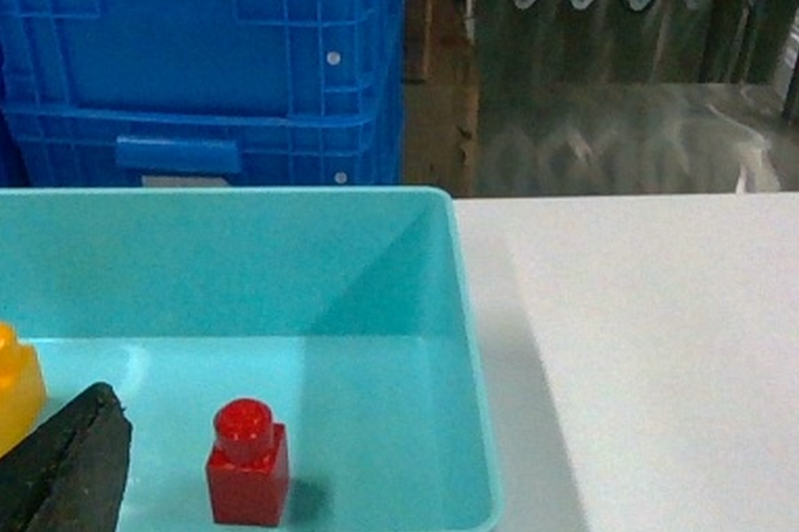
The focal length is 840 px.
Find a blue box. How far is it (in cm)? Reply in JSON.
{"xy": [316, 303], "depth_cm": 49.2}
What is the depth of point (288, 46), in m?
0.649
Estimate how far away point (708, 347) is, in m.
0.509
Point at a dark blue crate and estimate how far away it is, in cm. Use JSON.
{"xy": [163, 13], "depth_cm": 64.1}
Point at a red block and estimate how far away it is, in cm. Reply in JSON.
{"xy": [247, 462], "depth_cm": 36.2}
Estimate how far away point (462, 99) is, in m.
1.103
